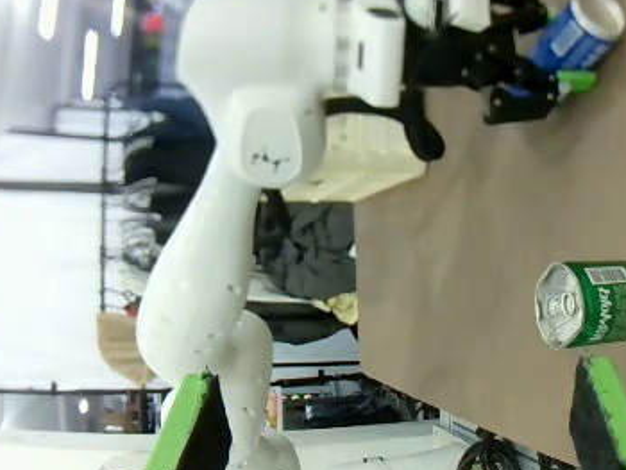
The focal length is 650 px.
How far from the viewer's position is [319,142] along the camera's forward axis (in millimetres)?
534

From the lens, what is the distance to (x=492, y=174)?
70.8 cm

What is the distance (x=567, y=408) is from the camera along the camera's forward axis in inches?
22.03

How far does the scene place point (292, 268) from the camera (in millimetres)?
1937

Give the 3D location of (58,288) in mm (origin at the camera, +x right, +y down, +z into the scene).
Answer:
(-934, 206, 2268)

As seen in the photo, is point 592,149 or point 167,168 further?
point 167,168

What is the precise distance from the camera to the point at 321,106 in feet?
1.70

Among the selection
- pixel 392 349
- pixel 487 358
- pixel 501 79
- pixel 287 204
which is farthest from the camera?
pixel 287 204

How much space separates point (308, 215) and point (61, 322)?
3.414ft

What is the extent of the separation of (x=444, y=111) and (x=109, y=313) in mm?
1471

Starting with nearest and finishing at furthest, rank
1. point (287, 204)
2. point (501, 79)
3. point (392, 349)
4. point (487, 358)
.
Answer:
point (501, 79) < point (487, 358) < point (392, 349) < point (287, 204)

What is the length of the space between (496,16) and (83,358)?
6.914 feet

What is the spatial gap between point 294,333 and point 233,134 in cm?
143.1

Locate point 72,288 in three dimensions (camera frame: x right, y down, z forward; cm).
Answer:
(-88.1, 20.5, 227.9)

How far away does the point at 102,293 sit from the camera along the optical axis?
7.231 ft

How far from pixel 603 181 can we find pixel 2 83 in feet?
10.65

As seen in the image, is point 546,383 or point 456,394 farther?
point 456,394

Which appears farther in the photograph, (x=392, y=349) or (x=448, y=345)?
(x=392, y=349)

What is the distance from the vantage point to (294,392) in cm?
277.9

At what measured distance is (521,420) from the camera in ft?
2.11

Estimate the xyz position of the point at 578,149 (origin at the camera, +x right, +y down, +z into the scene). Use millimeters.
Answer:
(236, -75, 542)

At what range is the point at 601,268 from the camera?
1.165 feet

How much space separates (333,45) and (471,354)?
441mm
